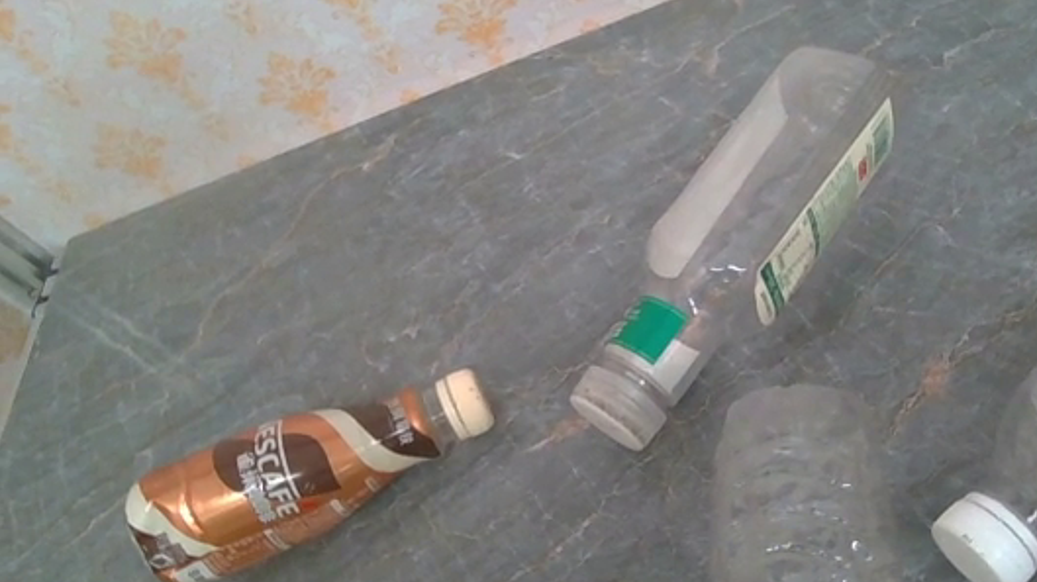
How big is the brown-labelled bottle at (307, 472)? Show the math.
Actual size ≈ 16.2 cm
Opposite edges: (140, 546), (482, 395)
Size in the image = √((482 - 140)² + (546 - 395)²) = 374 px
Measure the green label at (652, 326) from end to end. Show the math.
Actual size ≈ 2.7 cm
Opposite edges: (635, 353), (668, 302)
Size in the image = √((668 - 635)² + (353 - 302)²) = 61 px
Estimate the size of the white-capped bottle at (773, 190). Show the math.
Actual size ≈ 20.6 cm
Opposite edges: (600, 430), (868, 60)
Size in the image = √((868 - 600)² + (430 - 60)²) = 457 px
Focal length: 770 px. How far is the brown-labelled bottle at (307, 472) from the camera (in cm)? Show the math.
Distance = focal length × actual size / size in the image = 770 × 16.2 / 374 = 33.4 cm
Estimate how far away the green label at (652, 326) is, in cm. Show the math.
Distance = focal length × actual size / size in the image = 770 × 2.7 / 61 = 34.1 cm
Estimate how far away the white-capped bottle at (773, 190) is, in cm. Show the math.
Distance = focal length × actual size / size in the image = 770 × 20.6 / 457 = 34.7 cm
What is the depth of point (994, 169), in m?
0.38
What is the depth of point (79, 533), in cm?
43.0
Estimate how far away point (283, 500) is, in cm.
34.0
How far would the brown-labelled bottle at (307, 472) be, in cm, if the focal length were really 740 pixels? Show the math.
Distance = focal length × actual size / size in the image = 740 × 16.2 / 374 = 32.1 cm
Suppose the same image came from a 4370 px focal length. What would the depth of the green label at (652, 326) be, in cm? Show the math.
Distance = focal length × actual size / size in the image = 4370 × 2.7 / 61 = 193.4 cm
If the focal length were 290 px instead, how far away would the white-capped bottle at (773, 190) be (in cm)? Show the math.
Distance = focal length × actual size / size in the image = 290 × 20.6 / 457 = 13.1 cm
